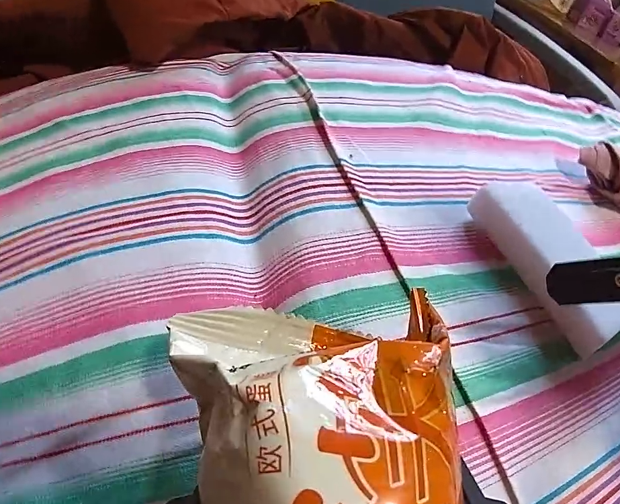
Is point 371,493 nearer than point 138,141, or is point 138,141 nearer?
point 371,493

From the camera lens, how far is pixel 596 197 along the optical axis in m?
0.253

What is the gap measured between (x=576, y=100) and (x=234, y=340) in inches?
18.75

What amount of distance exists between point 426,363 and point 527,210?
5.27 inches

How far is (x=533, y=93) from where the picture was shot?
358mm

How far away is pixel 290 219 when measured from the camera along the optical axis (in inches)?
7.23

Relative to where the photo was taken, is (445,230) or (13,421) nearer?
(13,421)

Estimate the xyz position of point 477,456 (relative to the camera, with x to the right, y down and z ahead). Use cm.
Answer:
(5.7, 6.7, 11.9)

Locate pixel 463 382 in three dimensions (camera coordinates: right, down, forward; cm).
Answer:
(5.5, 4.6, 13.6)

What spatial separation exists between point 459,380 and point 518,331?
43 mm

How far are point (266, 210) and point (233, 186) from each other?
1.03 inches

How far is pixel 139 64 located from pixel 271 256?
0.687 ft

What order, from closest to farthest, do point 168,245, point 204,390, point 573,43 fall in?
point 204,390 < point 168,245 < point 573,43

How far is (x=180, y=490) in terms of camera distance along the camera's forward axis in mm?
103

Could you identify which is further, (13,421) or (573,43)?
(573,43)

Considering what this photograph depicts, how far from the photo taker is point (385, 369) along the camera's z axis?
0.083 m

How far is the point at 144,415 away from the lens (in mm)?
118

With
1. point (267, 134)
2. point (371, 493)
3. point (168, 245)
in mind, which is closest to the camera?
point (371, 493)

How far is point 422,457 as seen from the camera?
0.237 feet

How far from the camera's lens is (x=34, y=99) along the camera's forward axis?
0.249m

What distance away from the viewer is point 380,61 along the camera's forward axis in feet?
1.076

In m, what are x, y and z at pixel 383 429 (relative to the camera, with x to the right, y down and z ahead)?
(0.014, 0.034, 0.074)

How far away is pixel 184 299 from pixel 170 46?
0.709ft
